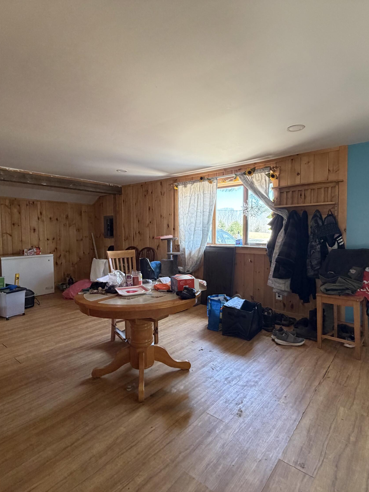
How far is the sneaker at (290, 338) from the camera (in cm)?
297.9
